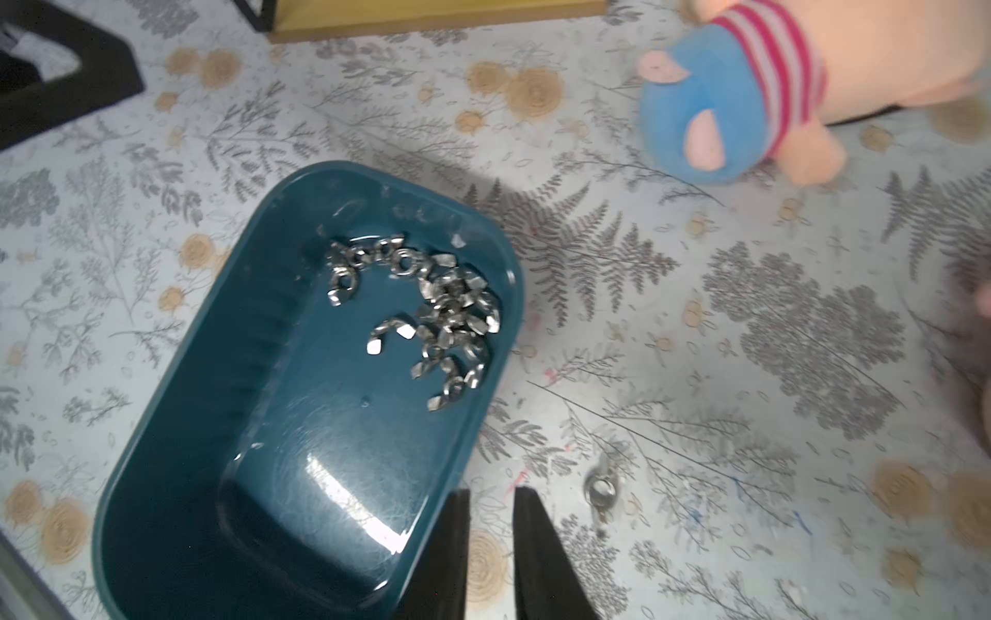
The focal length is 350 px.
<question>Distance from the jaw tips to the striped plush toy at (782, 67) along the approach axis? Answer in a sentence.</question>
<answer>The approach-axis offset between the TCP and the striped plush toy at (782, 67) is 15.2 cm.</answer>
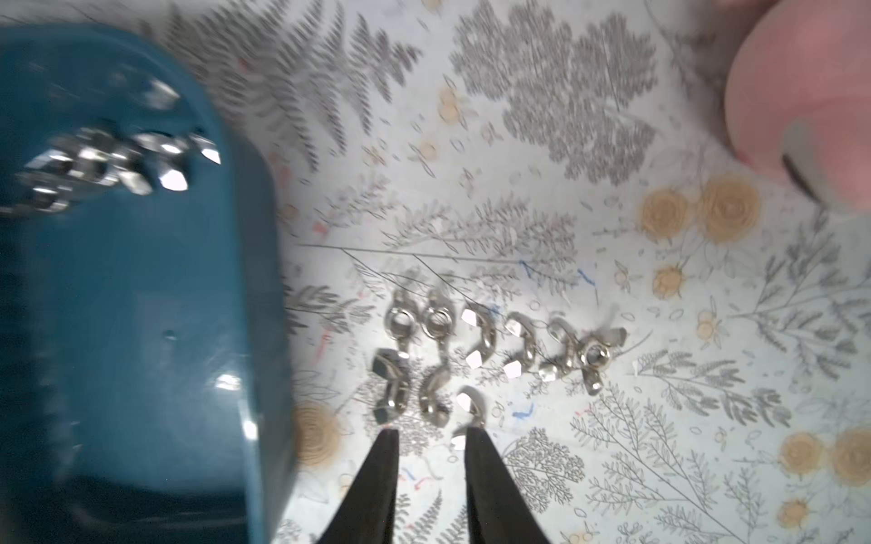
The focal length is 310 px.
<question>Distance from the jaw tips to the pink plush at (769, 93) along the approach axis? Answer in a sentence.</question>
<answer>The approach-axis offset between the TCP and the pink plush at (769, 93) is 9.1 cm.</answer>
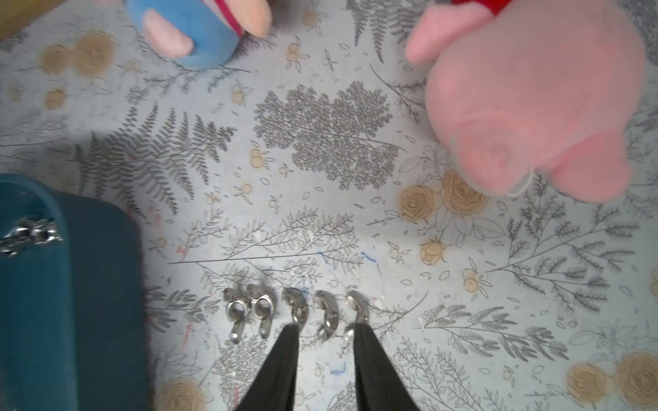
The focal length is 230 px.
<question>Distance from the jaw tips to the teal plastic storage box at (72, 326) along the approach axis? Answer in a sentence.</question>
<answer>The approach-axis offset between the TCP and the teal plastic storage box at (72, 326) is 2.9 cm.</answer>
